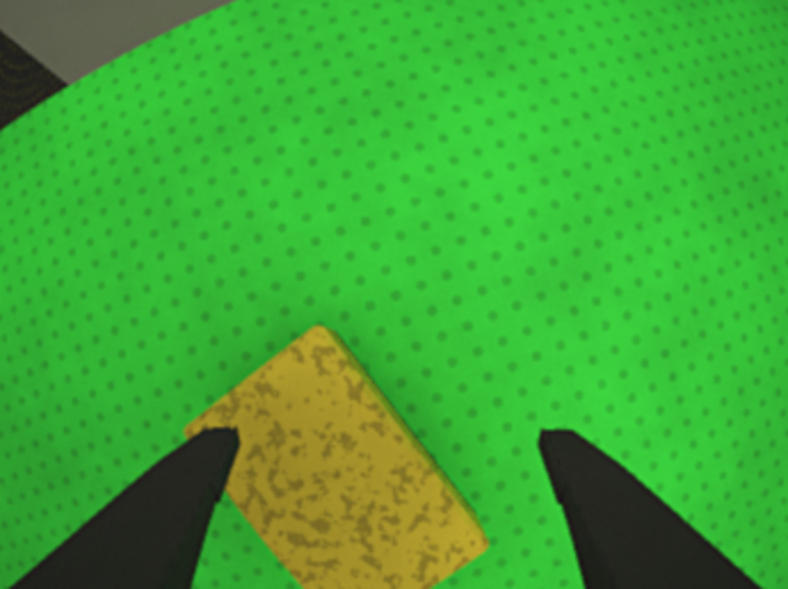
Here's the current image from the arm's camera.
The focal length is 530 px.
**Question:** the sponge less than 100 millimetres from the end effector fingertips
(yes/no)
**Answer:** Yes.

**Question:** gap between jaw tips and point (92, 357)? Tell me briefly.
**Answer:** The Euclidean distance from the gripper fingertips to point (92, 357) is 166 millimetres.

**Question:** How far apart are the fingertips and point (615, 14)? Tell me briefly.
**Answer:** The distance separating point (615, 14) from the fingertips is 226 millimetres.

